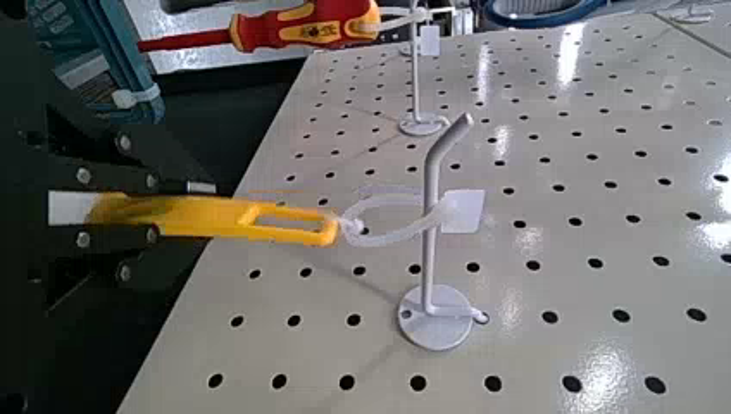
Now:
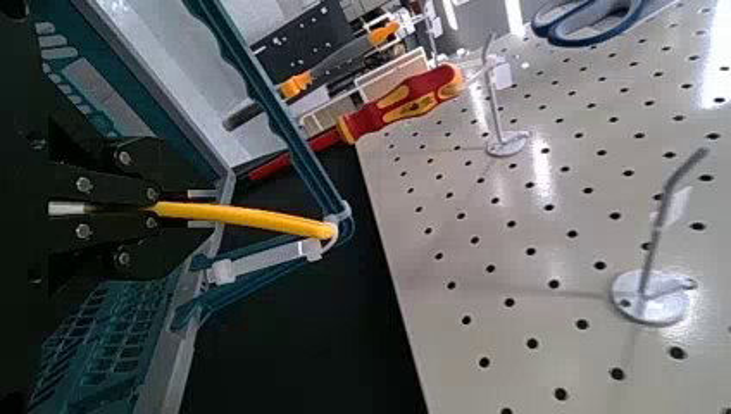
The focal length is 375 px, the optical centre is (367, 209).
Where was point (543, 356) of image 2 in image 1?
[296, 338]
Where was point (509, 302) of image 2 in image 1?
[305, 272]
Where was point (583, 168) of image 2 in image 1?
[472, 171]
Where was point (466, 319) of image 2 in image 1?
[254, 273]
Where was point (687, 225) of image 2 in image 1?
[525, 261]
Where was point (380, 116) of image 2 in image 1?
[276, 29]
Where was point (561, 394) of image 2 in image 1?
[280, 381]
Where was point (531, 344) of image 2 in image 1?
[293, 321]
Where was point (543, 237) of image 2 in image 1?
[386, 222]
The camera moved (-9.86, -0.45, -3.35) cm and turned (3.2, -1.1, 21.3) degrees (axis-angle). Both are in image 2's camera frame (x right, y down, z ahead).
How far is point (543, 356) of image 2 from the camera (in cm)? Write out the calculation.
In image 1: (296, 338)
Lens distortion: small
Without the rotation = (296, 338) rotated by (-3.2, 1.1, -21.3) degrees = (358, 377)
Disparity in x = 358 - 543 = -185 px
Pixels from centre = 358 - 367 = -9 px
Depth = (focal length * move right - pixels from centre * move ahead) / disparity = (375 * (-9.86) - (-9) * (-3.35)) / (-185) = (-3697.5 - 30.15) / (-185) = -3727.65 / (-185) = 20.1 cm
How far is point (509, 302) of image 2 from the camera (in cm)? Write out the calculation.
In image 1: (305, 272)
Lens distortion: small
Without the rotation = (305, 272) rotated by (-3.2, 1.1, -21.3) degrees = (343, 310)
Disparity in x = 343 - 509 = -166 px
Pixels from centre = 343 - 367 = -24 px
Depth = (focal length * move right - pixels from centre * move ahead) / disparity = (375 * (-9.86) - (-24) * (-3.35)) / (-166) = (-3697.5 - 80.4) / (-166) = -3777.9 / (-166) = 22.8 cm
